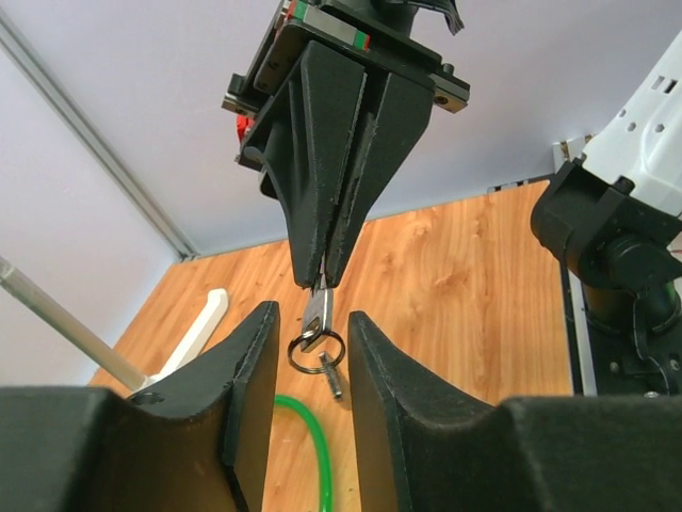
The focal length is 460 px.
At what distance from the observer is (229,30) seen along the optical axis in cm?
64.8

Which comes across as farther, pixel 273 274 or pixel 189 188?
pixel 189 188

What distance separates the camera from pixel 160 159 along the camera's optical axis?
840mm

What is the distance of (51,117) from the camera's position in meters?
0.780

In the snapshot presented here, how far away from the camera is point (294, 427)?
0.481 m

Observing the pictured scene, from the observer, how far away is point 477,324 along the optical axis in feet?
1.571

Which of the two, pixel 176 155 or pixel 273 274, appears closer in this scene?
pixel 273 274

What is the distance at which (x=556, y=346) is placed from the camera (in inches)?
16.64

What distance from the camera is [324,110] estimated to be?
0.513 feet

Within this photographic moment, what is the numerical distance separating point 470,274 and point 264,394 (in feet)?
1.517

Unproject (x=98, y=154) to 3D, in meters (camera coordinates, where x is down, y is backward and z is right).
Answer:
(-0.191, -0.837, -0.456)

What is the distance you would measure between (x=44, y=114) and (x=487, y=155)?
29.19 inches

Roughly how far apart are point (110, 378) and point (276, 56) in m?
0.698

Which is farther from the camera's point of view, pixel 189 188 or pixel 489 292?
pixel 189 188

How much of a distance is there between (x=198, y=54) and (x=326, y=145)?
629 millimetres

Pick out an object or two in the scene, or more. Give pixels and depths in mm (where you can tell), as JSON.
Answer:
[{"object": "key", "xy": [318, 313], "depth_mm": 142}, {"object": "metal ring", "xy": [318, 352]}]

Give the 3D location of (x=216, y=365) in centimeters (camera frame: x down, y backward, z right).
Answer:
(2.2, -9.1, -2.5)

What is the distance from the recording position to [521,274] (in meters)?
0.502
